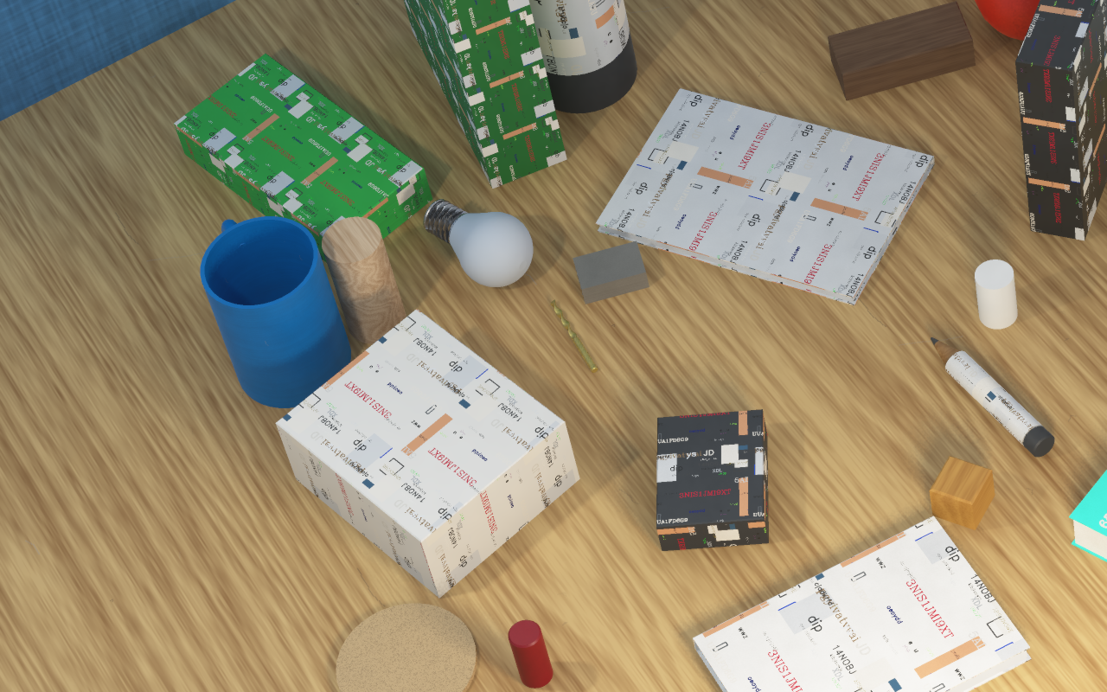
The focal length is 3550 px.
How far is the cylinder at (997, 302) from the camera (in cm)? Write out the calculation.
Physical size ≈ 4.8 cm
Edge pixels: (992, 259), (1000, 328)
Apparent size = √((1000 - 992)² + (328 - 259)²) = 69 px
Distance = focal length · physical size / apparent size = 3550 · 4.8 / 69 = 247.0 cm
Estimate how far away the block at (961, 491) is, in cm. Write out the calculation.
Physical size ≈ 3.9 cm
Edge pixels: (952, 521), (971, 464)
Apparent size = √((971 - 952)² + (521 - 464)²) = 60 px
Distance = focal length · physical size / apparent size = 3550 · 3.9 / 60 = 230.8 cm
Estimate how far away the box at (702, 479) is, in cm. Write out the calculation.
Physical size ≈ 7.2 cm
Edge pixels: (657, 480), (767, 479)
Apparent size = √((767 - 657)² + (480 - 479)²) = 110 px
Distance = focal length · physical size / apparent size = 3550 · 7.2 / 110 = 232.4 cm
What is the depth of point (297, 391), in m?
2.401
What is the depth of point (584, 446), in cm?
235.1
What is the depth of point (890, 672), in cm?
218.5
